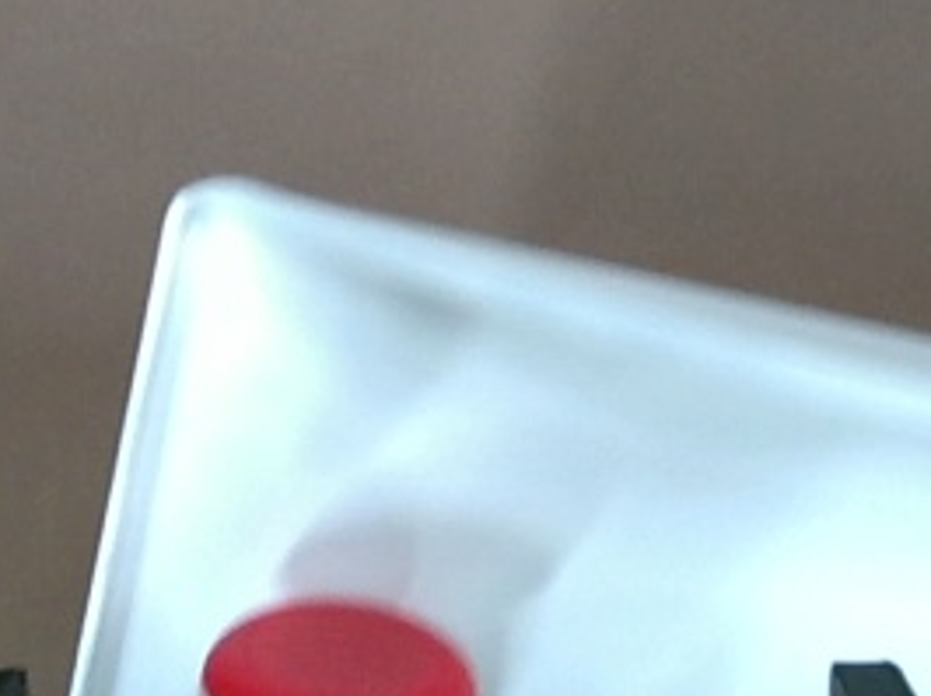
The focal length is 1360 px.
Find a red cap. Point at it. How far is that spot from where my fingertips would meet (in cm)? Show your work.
Where the fingertips would meet: at (430, 690), depth ≈ 16.4 cm
Red cap: at (337, 690), depth ≈ 23.8 cm
Ahead = object depth - fingertip depth = 23.8 - 16.4 = 7.4 cm
Right of the fingertips ≈ -2.1 cm
Down from the fingertips ≈ 2.7 cm
Distance = √(ahead² + right² + down²) = √(7.4² + (-2.1)² + 2.7²) = 8.2 cm
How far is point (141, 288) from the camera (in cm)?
36.0
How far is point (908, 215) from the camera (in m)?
0.362
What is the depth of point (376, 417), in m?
0.258
